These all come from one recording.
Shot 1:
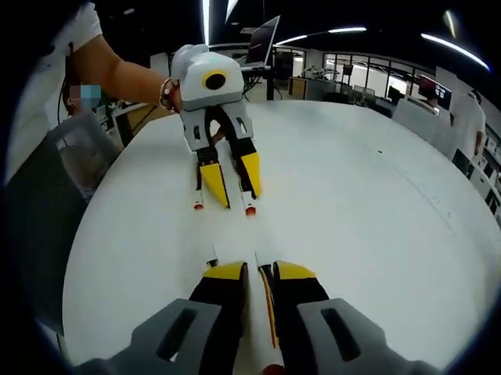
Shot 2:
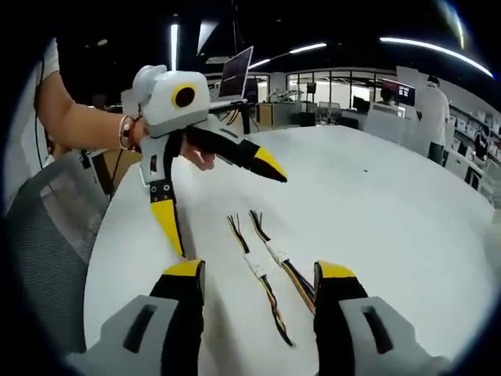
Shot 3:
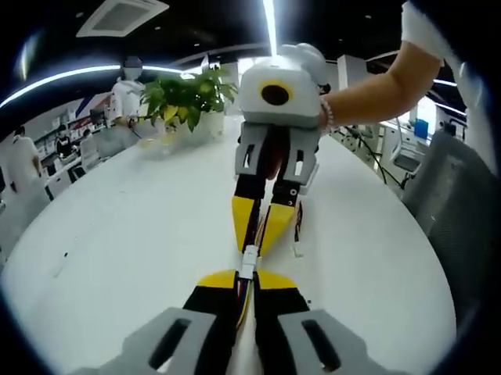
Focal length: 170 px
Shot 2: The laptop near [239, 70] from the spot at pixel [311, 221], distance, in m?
0.676 meters

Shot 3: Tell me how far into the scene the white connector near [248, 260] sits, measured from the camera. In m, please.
0.131 meters

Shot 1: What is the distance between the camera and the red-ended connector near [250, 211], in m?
0.168 meters

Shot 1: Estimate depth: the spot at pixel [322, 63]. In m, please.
4.457 meters

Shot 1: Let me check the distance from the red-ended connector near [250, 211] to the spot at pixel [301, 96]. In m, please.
5.203 meters

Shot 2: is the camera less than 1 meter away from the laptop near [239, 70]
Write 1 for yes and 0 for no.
1

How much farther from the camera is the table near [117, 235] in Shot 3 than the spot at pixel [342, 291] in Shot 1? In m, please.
0.091 meters

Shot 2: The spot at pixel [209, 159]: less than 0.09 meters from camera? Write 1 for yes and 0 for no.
0

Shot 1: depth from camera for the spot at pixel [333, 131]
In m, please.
0.363 meters

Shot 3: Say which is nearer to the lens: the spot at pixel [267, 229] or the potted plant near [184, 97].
The spot at pixel [267, 229]

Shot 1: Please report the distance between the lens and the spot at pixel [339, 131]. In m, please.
0.366 meters

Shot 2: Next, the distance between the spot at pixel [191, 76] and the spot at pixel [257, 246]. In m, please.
0.201 meters

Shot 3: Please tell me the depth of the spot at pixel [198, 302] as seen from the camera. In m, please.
0.061 meters

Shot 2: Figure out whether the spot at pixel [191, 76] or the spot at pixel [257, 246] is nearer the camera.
The spot at pixel [191, 76]

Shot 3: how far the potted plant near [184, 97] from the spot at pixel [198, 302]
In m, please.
0.571 meters

